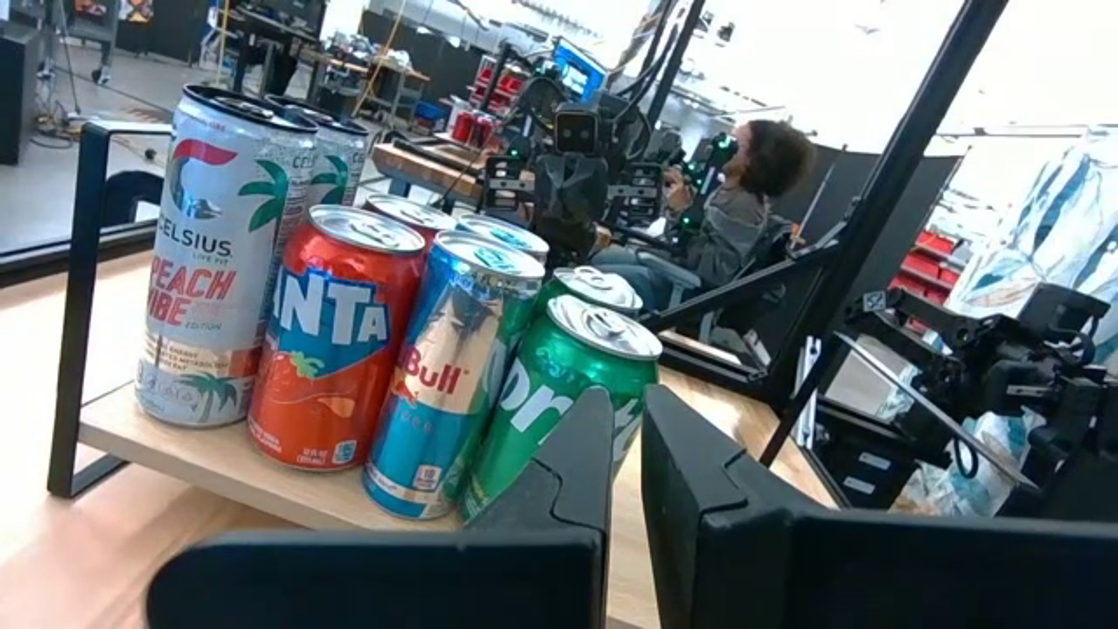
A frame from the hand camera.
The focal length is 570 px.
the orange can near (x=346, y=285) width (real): 5.8 cm
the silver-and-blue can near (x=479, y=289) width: 4.8 cm
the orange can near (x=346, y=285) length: 12.7 cm
